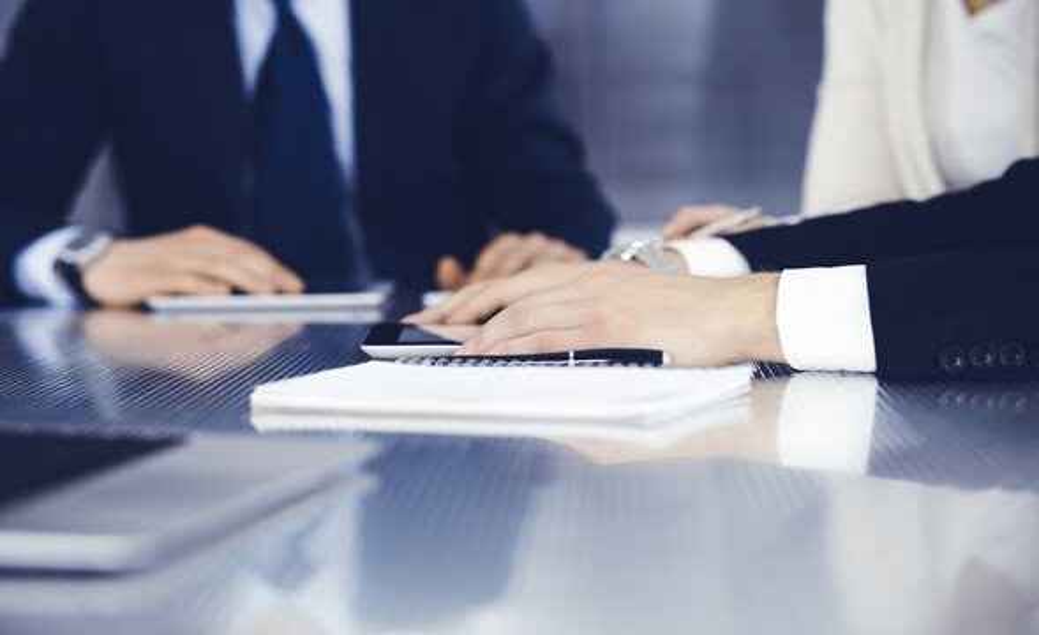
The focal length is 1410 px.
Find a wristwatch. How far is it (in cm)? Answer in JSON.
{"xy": [644, 254], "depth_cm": 87.3}
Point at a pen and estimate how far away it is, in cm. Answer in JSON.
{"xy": [572, 358], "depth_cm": 65.2}
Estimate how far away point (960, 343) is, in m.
0.65
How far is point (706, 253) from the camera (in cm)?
89.5
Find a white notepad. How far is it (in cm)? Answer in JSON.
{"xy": [507, 401], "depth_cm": 56.8}
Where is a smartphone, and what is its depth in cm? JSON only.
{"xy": [415, 341], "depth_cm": 71.1}
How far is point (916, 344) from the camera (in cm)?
64.6
